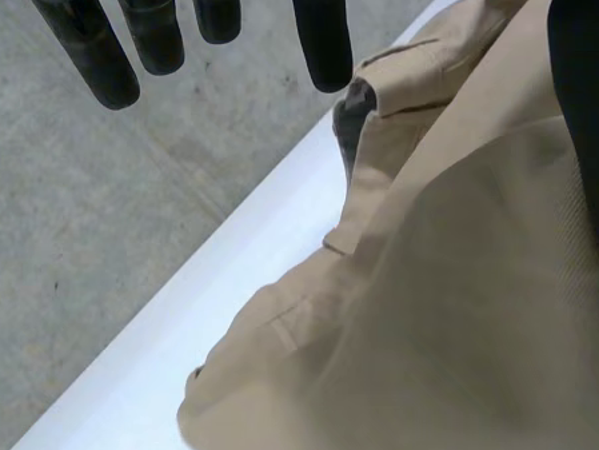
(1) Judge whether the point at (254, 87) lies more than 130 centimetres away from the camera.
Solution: Nope
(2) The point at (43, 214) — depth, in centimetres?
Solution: 65.0
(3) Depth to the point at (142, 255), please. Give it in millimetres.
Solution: 701
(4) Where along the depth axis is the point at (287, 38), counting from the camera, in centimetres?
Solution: 76.3
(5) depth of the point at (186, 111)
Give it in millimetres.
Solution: 711
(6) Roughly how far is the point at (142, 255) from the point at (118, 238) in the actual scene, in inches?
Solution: 1.5
